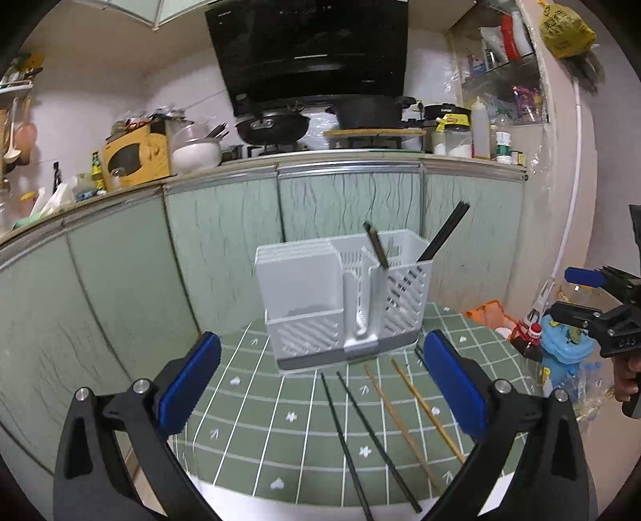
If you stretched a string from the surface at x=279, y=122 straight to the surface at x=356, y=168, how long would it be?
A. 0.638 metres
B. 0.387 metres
B

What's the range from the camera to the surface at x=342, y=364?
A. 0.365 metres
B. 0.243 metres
A

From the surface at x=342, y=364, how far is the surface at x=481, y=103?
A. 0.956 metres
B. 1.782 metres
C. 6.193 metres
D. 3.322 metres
A

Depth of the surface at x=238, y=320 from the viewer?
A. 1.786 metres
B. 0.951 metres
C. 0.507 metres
B

